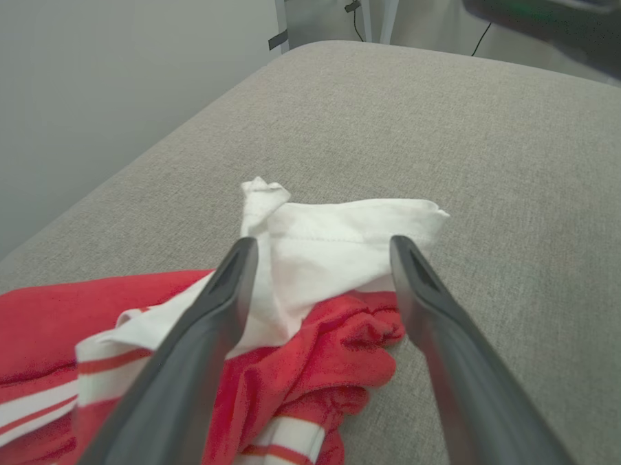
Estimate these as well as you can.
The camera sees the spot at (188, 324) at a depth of 7.5 cm.
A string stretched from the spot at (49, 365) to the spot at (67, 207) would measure 40.2 cm.
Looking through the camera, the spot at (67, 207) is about 45.5 cm away.
